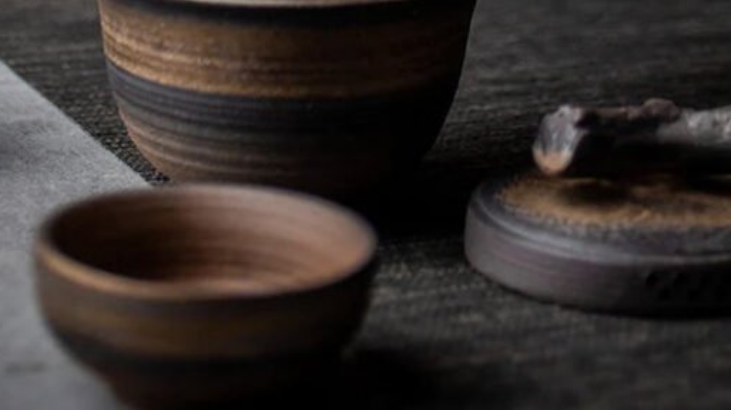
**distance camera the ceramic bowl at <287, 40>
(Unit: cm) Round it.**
Along the camera's viewing axis, the ceramic bowl at <287, 40> is 62 centimetres out.

